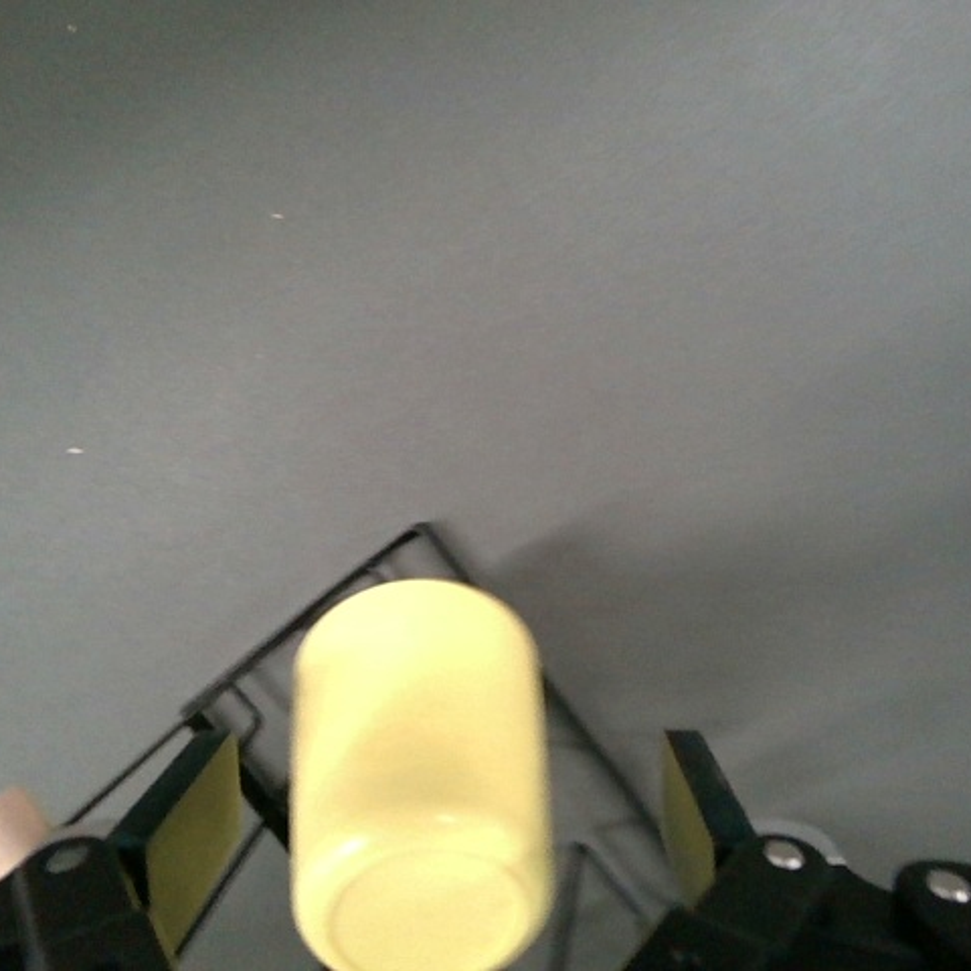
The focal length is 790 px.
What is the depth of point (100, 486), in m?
0.328
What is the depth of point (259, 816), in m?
0.336
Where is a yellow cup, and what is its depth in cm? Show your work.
Location: (419, 749)
Edge pixels: (292, 775), (545, 775)
Span in pixels = 545 - 292 = 253 px
Actual span: about 5.4 cm
Distance = focal length * actual span / span in pixels = 790 * 5.4 / 253 = 16.9 cm
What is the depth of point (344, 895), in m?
0.148
